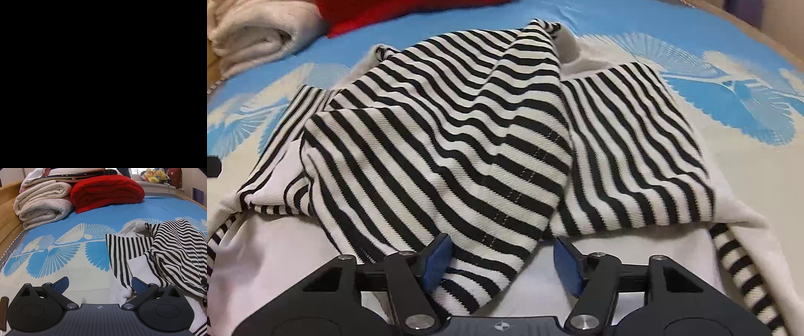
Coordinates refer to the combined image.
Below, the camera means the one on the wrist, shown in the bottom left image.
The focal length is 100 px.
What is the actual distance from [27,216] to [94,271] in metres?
0.855

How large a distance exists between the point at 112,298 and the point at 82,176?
0.843 meters

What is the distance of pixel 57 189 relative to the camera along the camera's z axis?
0.593m

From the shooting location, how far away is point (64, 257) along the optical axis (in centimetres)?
34.3

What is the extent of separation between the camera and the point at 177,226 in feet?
0.879

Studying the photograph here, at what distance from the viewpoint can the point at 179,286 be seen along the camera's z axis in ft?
0.506

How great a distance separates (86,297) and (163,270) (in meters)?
0.198

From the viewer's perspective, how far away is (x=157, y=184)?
2.890 feet

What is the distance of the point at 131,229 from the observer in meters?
0.349

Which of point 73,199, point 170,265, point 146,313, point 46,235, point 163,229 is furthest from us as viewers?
point 73,199

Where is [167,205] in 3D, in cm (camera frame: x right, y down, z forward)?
(55.9, -41.5, 58.4)

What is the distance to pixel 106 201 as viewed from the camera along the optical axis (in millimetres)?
654

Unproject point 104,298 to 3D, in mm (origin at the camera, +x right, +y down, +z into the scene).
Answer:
(9, 105, 212)

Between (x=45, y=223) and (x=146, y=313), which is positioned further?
(x=45, y=223)

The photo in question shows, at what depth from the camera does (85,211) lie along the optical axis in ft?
2.232

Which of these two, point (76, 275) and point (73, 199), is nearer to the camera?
point (76, 275)

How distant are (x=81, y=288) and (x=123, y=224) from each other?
1.128 feet
